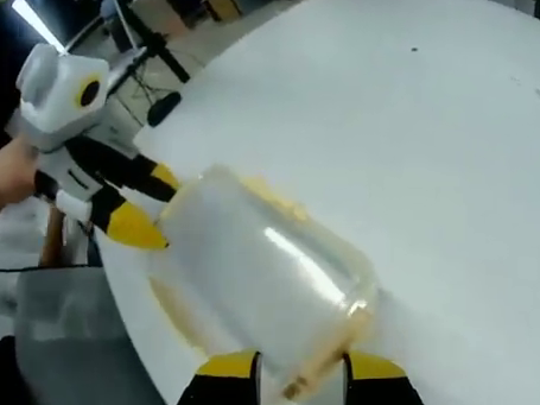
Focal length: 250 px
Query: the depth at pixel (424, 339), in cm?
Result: Depth: 14.1 centimetres.
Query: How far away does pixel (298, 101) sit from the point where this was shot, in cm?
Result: 33.4 centimetres or so.
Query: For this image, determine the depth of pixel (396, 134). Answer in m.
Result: 0.240 metres, roughly.
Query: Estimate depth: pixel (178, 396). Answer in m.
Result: Estimated at 0.202 metres.
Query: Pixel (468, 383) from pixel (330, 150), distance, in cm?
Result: It's about 26.1 centimetres.
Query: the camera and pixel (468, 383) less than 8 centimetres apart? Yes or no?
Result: No.
